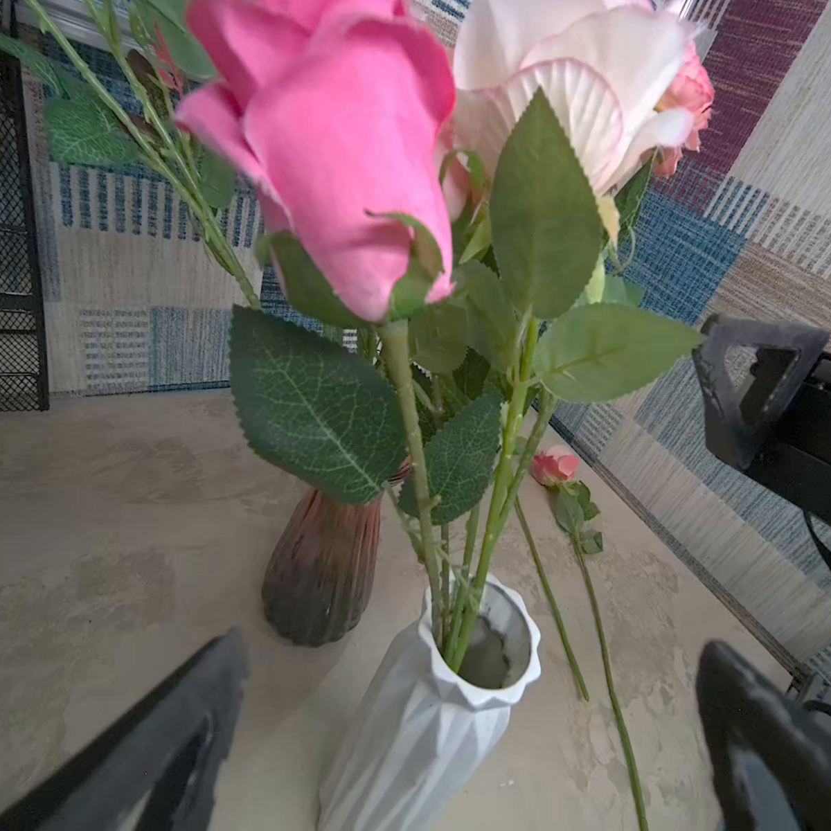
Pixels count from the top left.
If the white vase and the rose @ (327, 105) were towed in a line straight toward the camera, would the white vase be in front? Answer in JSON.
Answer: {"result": "no"}
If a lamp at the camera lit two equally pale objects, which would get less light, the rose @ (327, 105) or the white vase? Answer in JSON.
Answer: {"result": "the white vase"}
